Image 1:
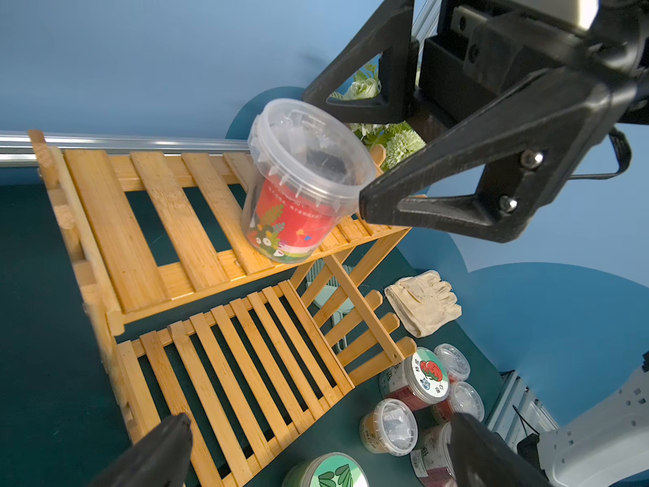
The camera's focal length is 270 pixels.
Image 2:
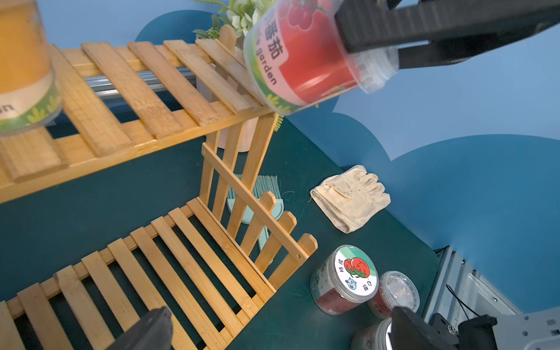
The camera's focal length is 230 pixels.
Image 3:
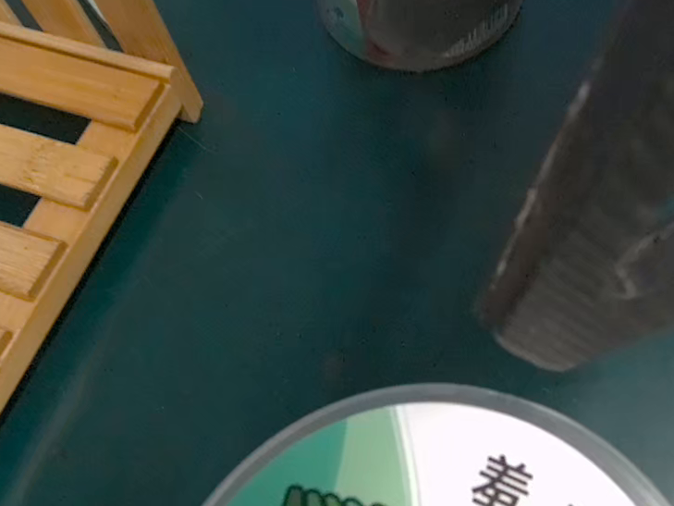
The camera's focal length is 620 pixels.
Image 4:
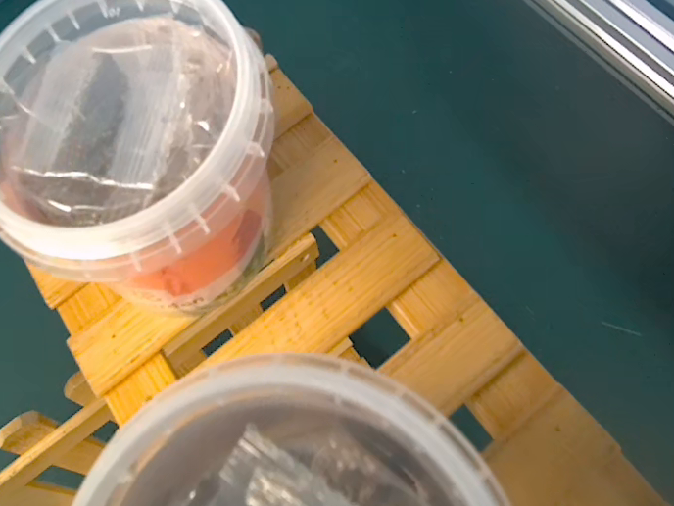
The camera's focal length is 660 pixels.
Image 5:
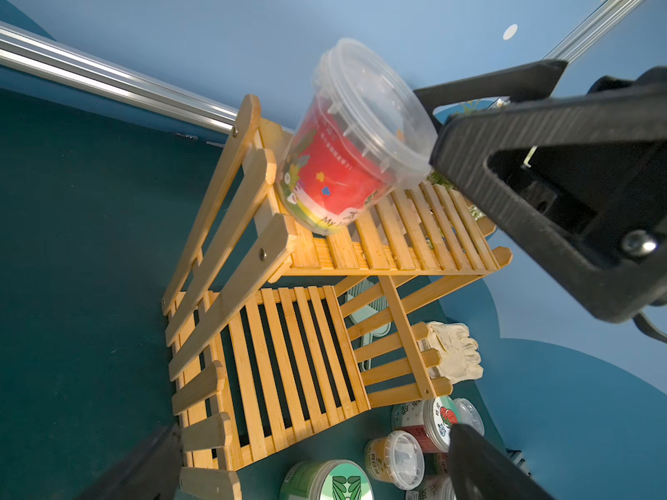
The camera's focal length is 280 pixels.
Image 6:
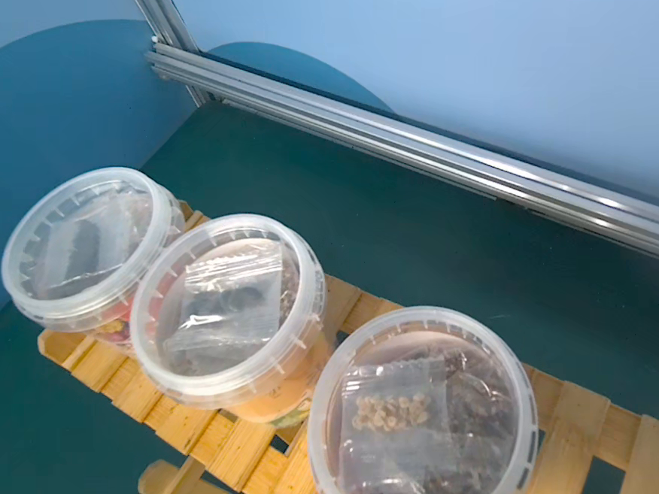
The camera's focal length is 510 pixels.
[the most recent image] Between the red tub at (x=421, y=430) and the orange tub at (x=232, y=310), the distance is 84 mm.
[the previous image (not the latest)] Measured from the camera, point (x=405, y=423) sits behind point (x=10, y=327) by 211 mm.
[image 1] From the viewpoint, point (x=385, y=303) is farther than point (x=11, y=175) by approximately 224 mm.
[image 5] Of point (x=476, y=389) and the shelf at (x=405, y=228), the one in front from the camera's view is the shelf at (x=405, y=228).
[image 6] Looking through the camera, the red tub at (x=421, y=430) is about 144 mm away.
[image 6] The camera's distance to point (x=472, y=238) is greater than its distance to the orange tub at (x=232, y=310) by 393 mm.
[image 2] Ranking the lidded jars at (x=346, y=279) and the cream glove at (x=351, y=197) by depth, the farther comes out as the cream glove.
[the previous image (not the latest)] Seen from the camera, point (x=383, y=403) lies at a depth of 426 mm.
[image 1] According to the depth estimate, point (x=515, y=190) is 110 mm from the camera.
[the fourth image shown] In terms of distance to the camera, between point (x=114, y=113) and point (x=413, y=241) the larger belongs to point (x=413, y=241).
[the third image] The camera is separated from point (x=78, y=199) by 213 mm.
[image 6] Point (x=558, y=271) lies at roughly 531 mm from the camera.
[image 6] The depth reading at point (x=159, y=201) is 228 mm.
